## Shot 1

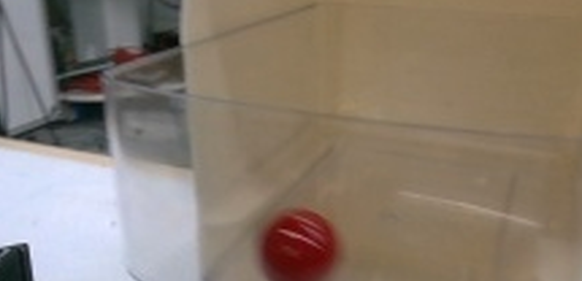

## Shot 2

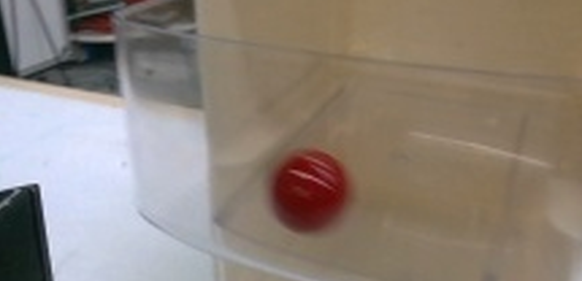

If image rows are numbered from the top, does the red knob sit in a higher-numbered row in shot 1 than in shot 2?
yes

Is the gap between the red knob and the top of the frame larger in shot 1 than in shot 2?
yes

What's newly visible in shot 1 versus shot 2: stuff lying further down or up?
up

